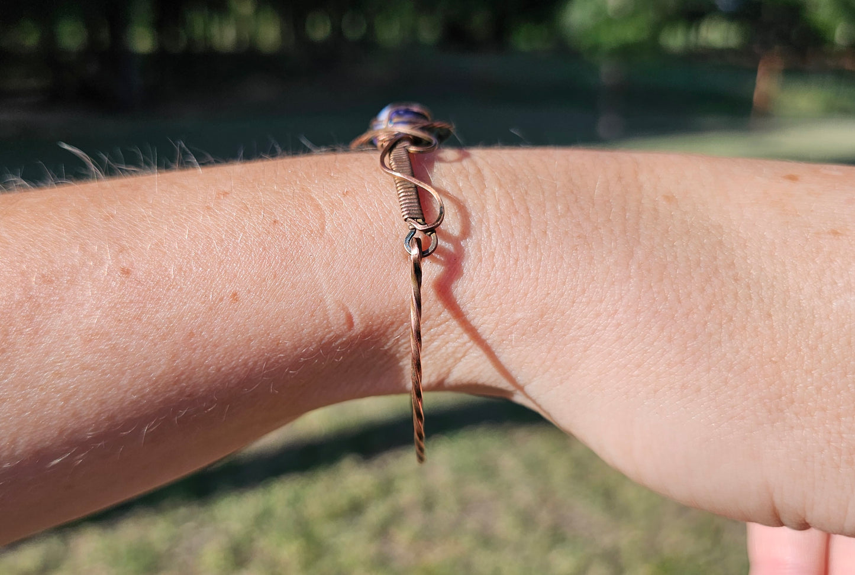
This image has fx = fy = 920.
<question>How much distance separates the camera from the copper bangle bracelet seen at (397, 162)? I need it in cm.</question>
<answer>14.2 centimetres</answer>
